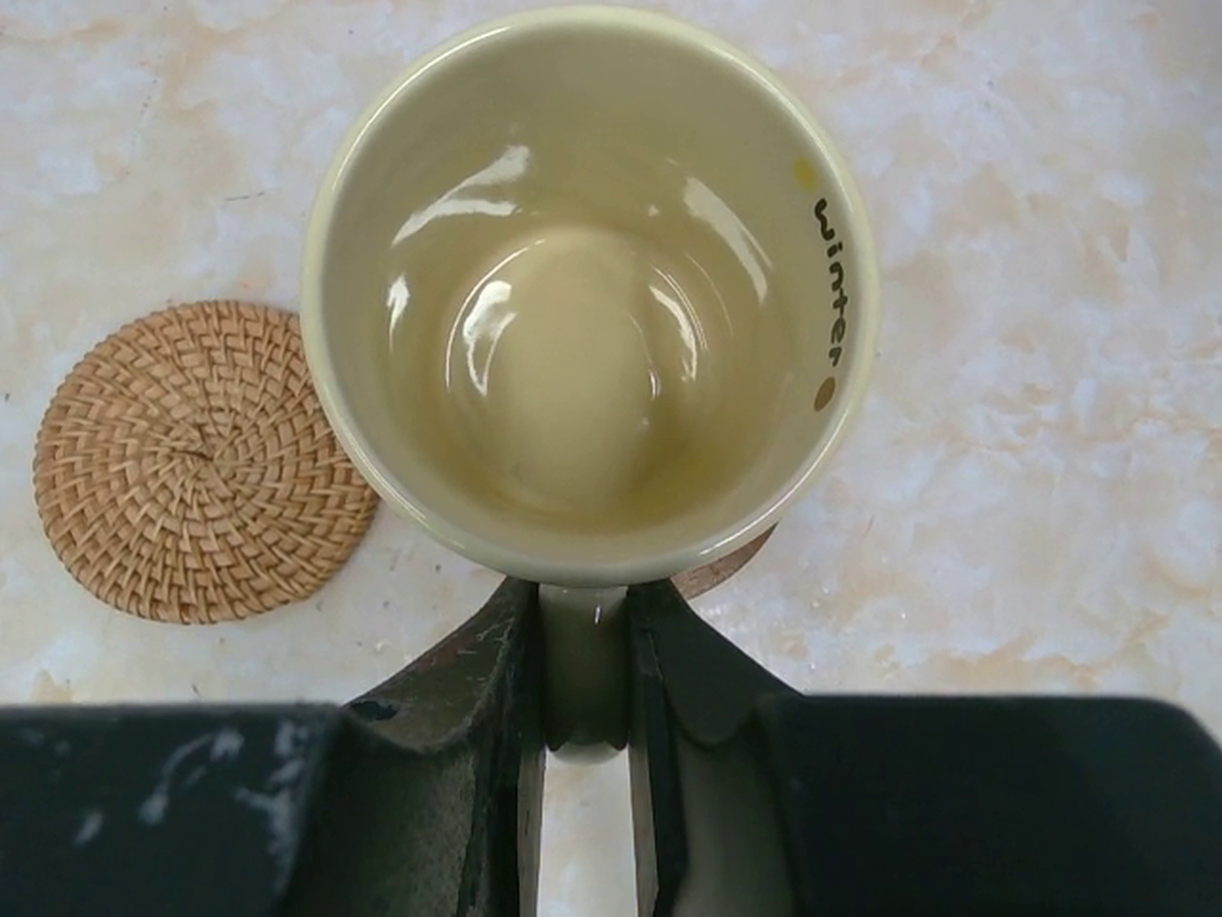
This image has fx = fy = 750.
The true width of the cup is 0.078 m.
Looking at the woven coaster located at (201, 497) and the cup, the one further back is the woven coaster.
